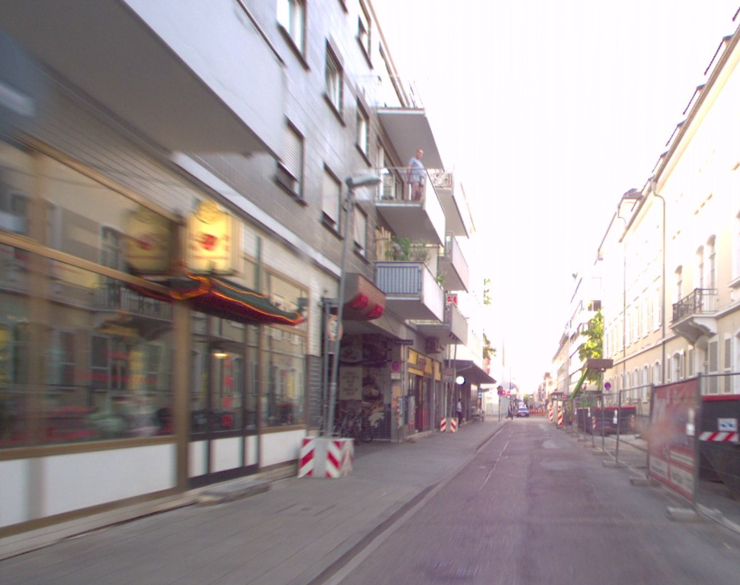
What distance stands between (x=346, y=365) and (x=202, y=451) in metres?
13.1

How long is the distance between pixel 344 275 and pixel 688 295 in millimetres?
17332

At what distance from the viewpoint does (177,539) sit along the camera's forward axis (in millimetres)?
6066

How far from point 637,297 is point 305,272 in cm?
2745

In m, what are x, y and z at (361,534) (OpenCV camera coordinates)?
(-0.12, 2.69, 6.20)

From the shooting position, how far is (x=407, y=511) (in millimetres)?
7959

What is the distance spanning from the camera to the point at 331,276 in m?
13.9

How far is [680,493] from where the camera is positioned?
23.4 feet

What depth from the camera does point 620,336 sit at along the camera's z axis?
39.1 metres

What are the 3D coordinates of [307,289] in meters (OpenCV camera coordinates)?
(-1.18, 0.01, 12.41)

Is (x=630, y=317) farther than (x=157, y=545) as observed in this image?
Yes

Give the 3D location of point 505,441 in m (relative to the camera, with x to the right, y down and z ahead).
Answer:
(5.51, 6.08, 22.18)

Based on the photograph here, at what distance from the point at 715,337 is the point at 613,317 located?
24855 millimetres

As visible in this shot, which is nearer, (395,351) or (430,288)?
(430,288)

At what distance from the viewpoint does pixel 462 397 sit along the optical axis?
37.6 meters

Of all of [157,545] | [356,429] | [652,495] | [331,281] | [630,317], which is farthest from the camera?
[630,317]

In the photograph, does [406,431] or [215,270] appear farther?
[406,431]

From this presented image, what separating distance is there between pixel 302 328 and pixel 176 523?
5593 mm

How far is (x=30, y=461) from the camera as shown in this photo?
19.4 feet

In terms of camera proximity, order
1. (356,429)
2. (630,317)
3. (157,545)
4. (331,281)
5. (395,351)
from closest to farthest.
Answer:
1. (157,545)
2. (331,281)
3. (356,429)
4. (395,351)
5. (630,317)

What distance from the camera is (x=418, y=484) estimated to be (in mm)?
9991

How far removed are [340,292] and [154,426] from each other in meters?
7.02

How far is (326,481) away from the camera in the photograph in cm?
1021
